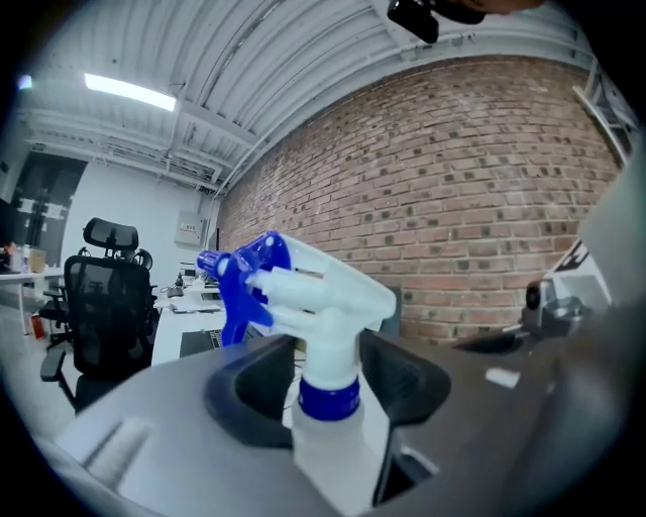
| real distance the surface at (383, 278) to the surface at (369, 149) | 68 cm |
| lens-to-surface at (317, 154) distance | 96 cm |
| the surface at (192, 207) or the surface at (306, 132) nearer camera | The surface at (306, 132) |
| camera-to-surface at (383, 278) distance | 59 cm |
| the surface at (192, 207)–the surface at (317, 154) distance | 268 cm |
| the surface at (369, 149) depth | 70 cm |
